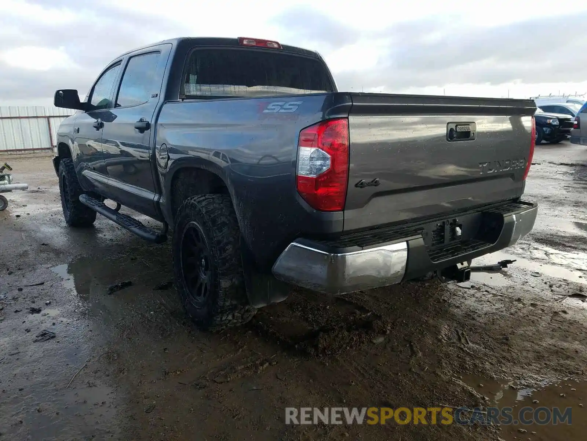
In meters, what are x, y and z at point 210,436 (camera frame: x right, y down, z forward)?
(-0.39, 1.01, 2.12)

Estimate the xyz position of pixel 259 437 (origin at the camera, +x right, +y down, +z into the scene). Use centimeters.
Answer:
(-16, 101, 211)

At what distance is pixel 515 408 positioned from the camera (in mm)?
2252

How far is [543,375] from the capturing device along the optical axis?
8.25 ft

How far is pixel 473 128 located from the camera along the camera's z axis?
2.66m

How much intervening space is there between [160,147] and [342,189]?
1763 millimetres

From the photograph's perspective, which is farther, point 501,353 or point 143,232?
point 143,232

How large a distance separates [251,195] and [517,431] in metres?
1.74

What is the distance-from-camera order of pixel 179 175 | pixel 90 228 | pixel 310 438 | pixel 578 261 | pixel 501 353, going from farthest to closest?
1. pixel 90 228
2. pixel 578 261
3. pixel 179 175
4. pixel 501 353
5. pixel 310 438

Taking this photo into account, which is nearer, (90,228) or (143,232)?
(143,232)

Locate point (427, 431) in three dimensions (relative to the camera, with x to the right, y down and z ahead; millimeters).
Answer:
(626, 986, 2111)

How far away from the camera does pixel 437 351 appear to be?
279 cm

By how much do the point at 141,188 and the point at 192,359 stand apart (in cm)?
173

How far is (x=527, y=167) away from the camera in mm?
3201

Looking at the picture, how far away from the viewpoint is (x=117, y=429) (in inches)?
85.7

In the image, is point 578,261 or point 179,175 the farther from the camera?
point 578,261

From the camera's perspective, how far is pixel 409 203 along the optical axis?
8.14 ft

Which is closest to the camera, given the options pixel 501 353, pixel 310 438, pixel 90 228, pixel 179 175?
pixel 310 438

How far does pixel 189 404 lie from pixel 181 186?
159cm

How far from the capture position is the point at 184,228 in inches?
121

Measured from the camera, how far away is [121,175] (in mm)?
4195

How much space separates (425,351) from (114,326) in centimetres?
214

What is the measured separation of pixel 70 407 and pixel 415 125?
232 centimetres
